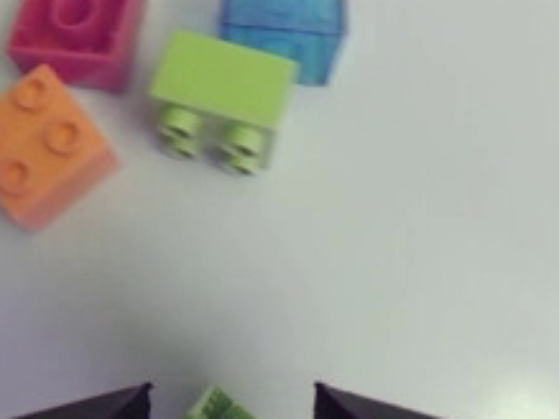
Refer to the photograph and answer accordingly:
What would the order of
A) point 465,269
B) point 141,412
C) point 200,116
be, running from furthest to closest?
point 465,269, point 200,116, point 141,412

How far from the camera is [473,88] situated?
6.84 inches

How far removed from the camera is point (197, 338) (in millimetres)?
149

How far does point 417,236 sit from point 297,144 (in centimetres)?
4.2

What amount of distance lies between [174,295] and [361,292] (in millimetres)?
50

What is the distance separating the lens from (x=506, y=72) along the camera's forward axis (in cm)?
17.6

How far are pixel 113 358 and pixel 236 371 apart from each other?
0.033 meters

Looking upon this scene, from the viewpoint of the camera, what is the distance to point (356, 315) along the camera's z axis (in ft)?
0.506

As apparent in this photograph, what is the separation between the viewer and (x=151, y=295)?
0.151 m

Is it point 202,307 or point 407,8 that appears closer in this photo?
point 202,307

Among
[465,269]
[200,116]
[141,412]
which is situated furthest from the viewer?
[465,269]

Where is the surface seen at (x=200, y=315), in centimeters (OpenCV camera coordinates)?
(-2.1, 2.8, 15.1)

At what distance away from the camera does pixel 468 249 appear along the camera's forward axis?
16.1 cm

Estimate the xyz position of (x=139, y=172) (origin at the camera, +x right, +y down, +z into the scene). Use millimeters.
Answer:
(-39, -11, 158)

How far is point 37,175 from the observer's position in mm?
135

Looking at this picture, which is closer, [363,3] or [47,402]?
[47,402]

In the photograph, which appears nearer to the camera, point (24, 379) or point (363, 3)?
point (24, 379)

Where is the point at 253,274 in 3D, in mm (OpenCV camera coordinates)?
(-7, 17, 154)

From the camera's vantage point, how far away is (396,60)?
0.173m

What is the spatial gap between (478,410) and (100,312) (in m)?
0.109

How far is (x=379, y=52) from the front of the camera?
0.173 m

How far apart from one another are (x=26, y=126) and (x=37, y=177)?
15mm

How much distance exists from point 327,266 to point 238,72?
0.188 ft
